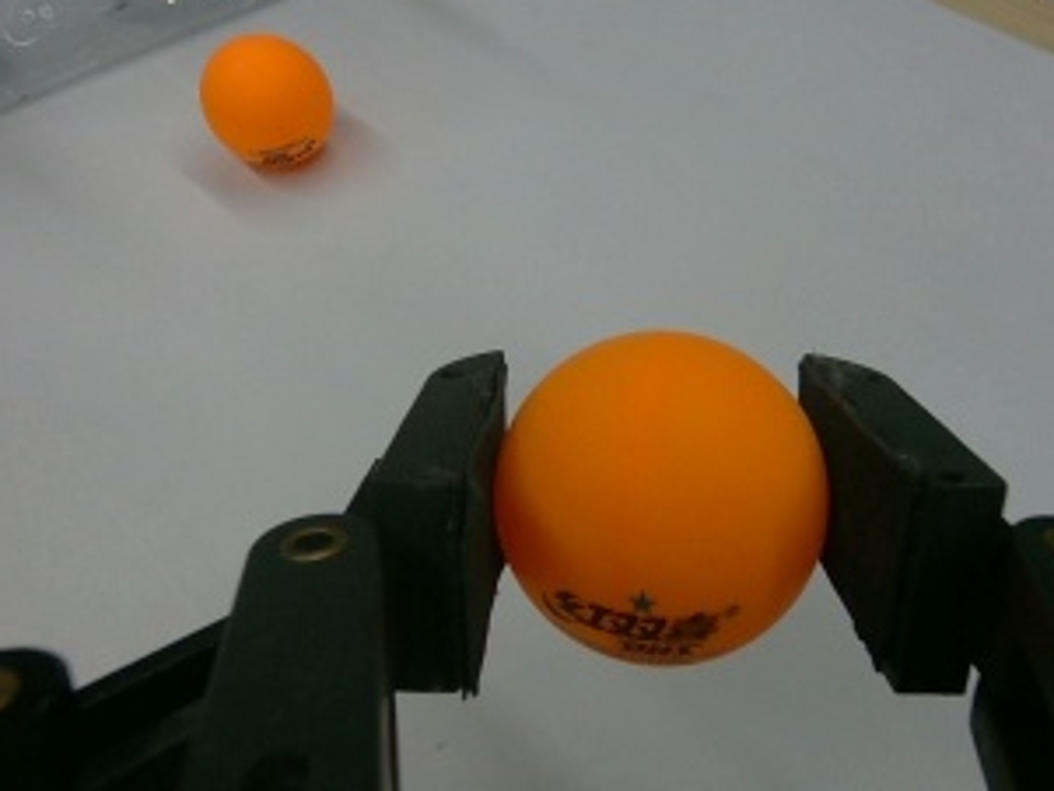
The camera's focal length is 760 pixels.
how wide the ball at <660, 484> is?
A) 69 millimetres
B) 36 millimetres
B)
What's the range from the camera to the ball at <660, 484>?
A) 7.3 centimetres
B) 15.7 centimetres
A)
